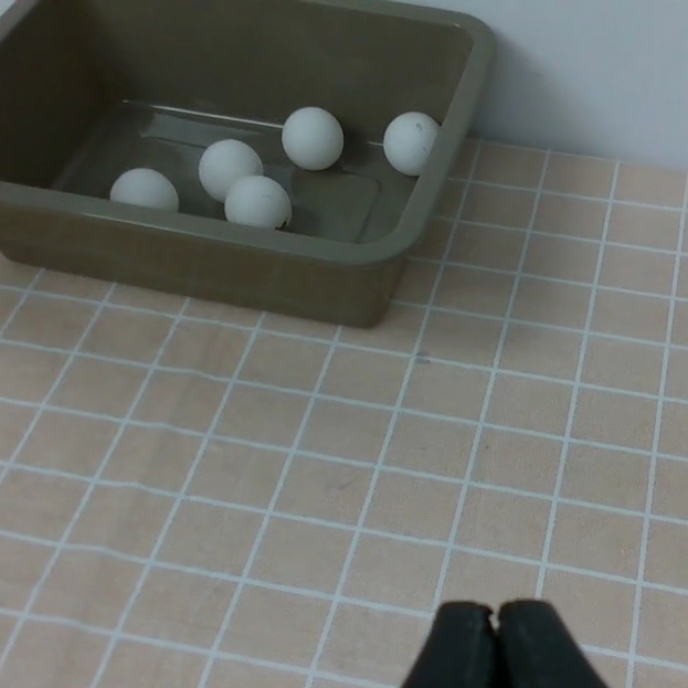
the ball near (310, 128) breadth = 0.039 m
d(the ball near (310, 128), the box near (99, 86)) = 0.166 m
